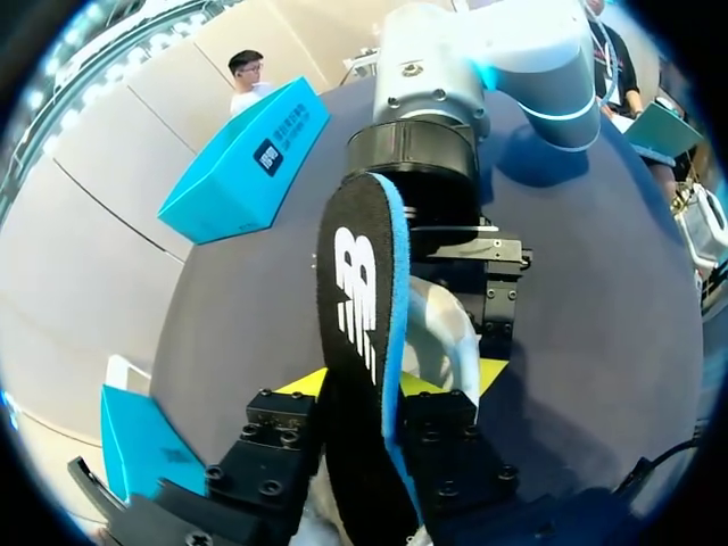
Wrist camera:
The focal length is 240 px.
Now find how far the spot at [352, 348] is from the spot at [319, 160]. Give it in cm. Just about 41.0 cm.
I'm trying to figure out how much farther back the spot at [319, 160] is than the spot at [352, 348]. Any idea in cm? Around 31.6 cm deeper.
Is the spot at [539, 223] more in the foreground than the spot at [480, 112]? No.
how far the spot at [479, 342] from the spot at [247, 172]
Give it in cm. ~37.4 cm
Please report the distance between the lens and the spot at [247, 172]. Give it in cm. Looks like 31.8 cm.
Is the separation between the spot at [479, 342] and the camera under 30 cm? Yes.
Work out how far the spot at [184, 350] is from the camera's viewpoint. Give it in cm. Maybe 34.4 cm.
